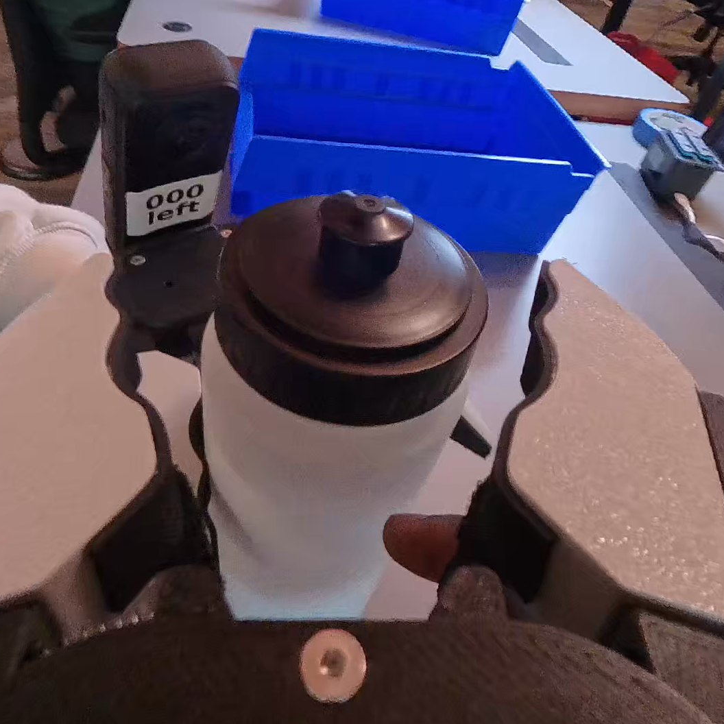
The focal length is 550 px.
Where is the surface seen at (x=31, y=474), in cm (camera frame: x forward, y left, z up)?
(7.2, 4.3, -1.4)

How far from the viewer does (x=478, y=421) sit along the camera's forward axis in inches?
7.94

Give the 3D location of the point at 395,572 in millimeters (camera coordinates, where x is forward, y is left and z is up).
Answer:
(304, -16, -104)

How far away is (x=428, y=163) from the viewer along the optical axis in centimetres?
39.7

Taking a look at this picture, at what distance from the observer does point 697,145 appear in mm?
599

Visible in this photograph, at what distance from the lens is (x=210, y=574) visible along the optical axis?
64 millimetres

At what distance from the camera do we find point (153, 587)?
0.067 metres

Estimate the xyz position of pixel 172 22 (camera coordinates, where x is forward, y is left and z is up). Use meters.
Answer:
(0.617, 0.237, 0.422)

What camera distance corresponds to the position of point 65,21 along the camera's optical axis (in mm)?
810

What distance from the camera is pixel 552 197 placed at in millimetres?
443

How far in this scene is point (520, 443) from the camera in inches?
3.18

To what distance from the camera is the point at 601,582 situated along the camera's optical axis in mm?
67
